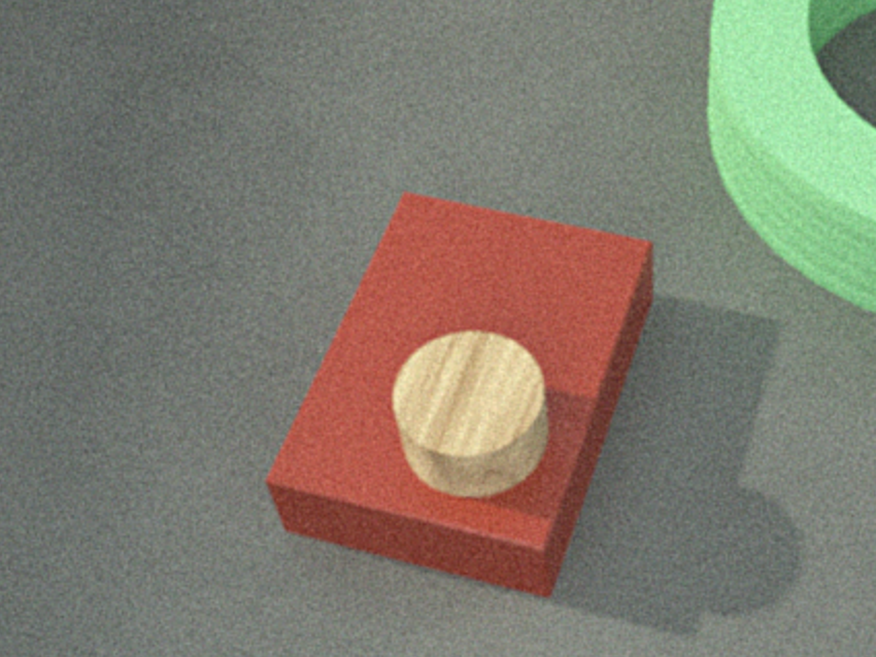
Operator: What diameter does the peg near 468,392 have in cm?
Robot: 2.4
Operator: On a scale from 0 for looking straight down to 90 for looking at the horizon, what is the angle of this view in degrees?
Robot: 38
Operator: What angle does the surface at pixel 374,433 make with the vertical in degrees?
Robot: 90
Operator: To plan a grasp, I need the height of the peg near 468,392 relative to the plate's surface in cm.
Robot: 1.2
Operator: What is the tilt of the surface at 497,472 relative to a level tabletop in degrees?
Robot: 90
